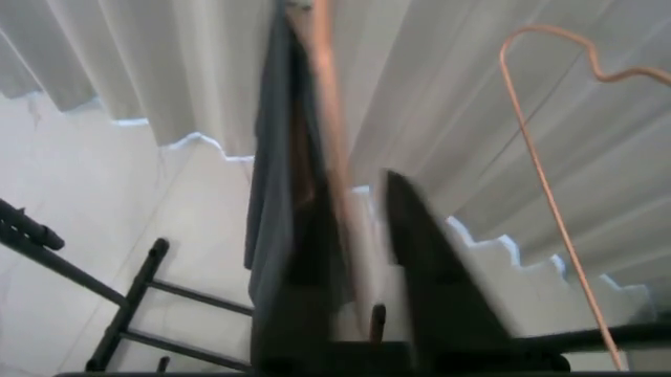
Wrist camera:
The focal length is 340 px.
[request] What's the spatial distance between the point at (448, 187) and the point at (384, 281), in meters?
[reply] 0.372 meters
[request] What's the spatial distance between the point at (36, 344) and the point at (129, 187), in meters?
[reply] 0.477 meters
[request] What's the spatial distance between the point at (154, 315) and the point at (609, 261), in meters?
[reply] 1.423 meters
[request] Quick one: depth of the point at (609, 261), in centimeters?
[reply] 110.1 centimeters
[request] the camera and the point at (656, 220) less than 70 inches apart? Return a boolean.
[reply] true
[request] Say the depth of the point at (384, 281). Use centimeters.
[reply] 113.3 centimeters
